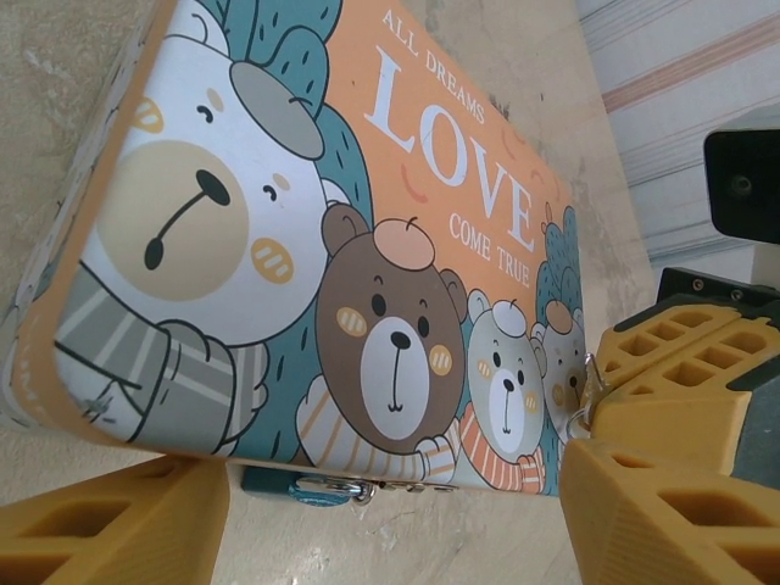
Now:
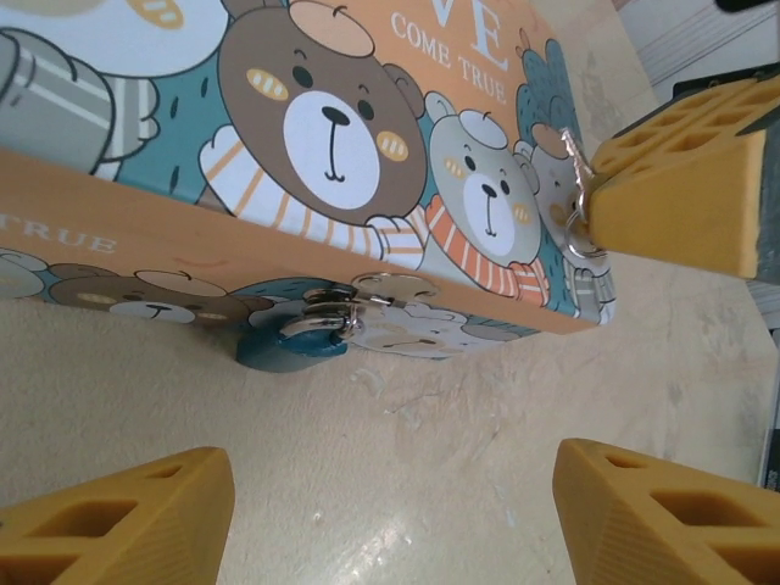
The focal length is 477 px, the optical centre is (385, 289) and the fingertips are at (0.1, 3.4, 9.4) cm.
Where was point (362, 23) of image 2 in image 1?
[427, 232]
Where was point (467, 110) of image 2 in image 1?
[499, 301]
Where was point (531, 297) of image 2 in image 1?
[531, 488]
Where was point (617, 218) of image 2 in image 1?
[618, 430]
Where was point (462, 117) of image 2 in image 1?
[494, 310]
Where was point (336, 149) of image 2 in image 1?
[399, 376]
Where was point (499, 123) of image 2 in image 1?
[521, 309]
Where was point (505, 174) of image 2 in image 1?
[522, 363]
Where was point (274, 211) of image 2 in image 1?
[348, 458]
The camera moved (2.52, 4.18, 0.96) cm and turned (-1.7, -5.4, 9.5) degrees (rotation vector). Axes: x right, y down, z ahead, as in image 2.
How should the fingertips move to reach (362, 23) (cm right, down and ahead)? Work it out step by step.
In image 1: (427, 232)
Lens distortion: small
Without the rotation = (427, 232) rotated by (1.7, 5.4, -9.5) degrees = (461, 207)
Shift in y = 207 - 23 = 184 px
Pixels from centre = 207 - 289 = -82 px
Depth = (focal length * move down - pixels from centre * move ahead) / shift = (477 * 4.18 - (-82) * 0.96) / 184 = (1993.86 - (-78.72)) / 184 = 2072.58 / 184 = 11.3 cm
Right of the camera = (x - centre x) * depth / focal length = (362 - 385) * 11.3 / 477 = -0.5 cm
Down from the camera = (y - centre y) * depth / focal length = (23 - 289) * 11.3 / 477 = -6.3 cm
Offset = (right, down, depth) - fingertips = (-0.5, -6.3, 11.3) - (0.1, 3.4, 9.4) = (-0.6, -9.7, 1.9) cm
If I closed now, would that point be between the fingertips? no
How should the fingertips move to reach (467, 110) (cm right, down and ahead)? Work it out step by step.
In image 1: (499, 301)
Lens distortion: small
Without the rotation = (499, 301) rotated by (1.7, 5.4, -9.5) degrees = (547, 264)
Shift in y = 264 - 110 = 154 px
Pixels from centre = 264 - 289 = -25 px
Depth = (focal length * move down - pixels from centre * move ahead) / shift = (477 * 4.18 - (-25) * 0.96) / 154 = (1993.86 - (-24)) / 154 = 2017.86 / 154 = 13.1 cm
Right of the camera = (x - centre x) * depth / focal length = (467 - 385) * 13.1 / 477 = 2.3 cm
Down from the camera = (y - centre y) * depth / focal length = (110 - 289) * 13.1 / 477 = -4.9 cm
Offset = (right, down, depth) - fingertips = (2.3, -4.9, 13.1) - (0.1, 3.4, 9.4) = (2.2, -8.3, 3.7) cm
If I closed now, would that point be between the fingertips? no
